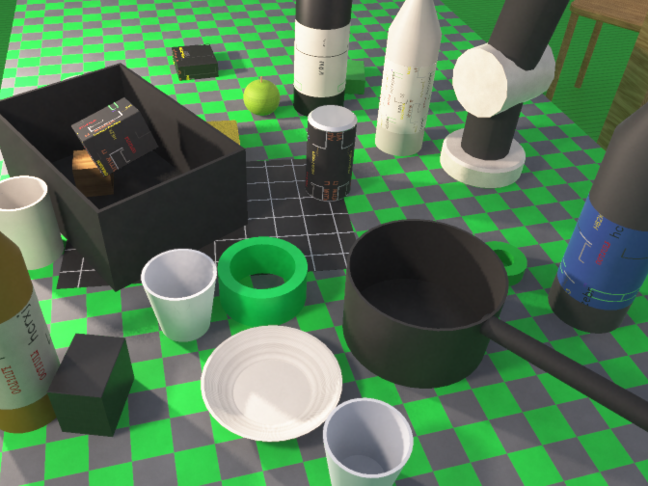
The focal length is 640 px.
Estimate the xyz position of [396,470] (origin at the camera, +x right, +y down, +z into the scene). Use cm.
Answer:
(5.9, 18.5, 52.4)

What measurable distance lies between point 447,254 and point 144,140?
0.413 meters

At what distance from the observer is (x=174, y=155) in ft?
3.071

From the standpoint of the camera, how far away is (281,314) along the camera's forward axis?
72.4 centimetres

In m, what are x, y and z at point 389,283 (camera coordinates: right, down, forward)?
(0.080, 0.050, 0.789)

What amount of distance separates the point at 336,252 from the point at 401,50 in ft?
1.004

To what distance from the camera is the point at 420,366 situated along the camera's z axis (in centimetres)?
65.4

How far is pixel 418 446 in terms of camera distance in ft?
2.055

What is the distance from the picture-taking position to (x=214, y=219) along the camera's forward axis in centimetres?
81.5

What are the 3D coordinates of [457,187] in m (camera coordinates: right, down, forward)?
(0.199, -0.082, 0.957)

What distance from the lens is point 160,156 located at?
0.972 m

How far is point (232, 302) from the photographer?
28.23 inches

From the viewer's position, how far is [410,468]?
60.9 centimetres

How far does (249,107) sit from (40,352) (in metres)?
0.601

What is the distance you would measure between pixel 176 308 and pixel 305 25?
53.8cm

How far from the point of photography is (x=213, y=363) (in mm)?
662

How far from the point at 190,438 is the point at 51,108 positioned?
53.9 cm
